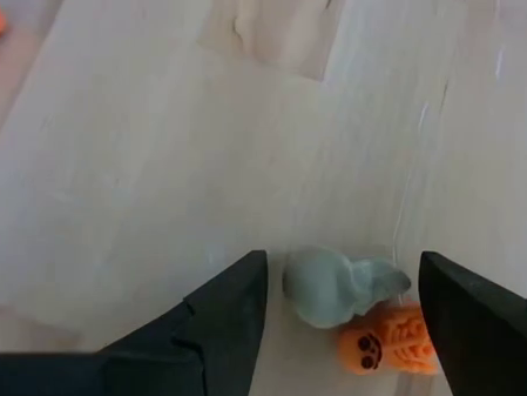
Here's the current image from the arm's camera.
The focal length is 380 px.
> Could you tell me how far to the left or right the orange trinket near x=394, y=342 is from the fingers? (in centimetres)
right 1.1
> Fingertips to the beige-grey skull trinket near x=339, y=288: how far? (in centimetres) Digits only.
1.3
